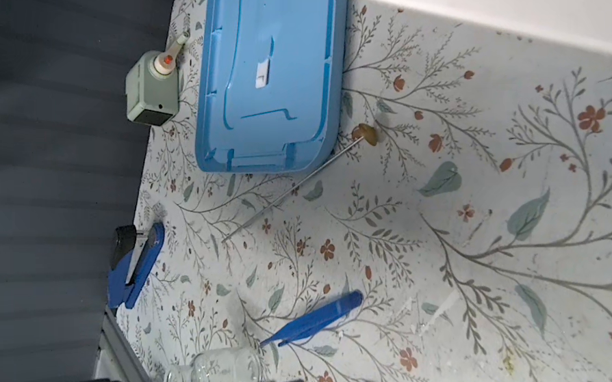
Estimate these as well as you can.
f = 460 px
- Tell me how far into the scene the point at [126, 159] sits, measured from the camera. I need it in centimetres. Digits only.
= 77.0
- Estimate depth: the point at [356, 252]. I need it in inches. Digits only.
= 14.3
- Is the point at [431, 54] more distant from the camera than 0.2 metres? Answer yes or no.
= yes
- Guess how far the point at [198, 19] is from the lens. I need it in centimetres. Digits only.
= 62.3
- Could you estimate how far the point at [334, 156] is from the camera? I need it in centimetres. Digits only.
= 38.3
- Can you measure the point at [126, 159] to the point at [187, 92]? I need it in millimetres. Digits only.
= 207
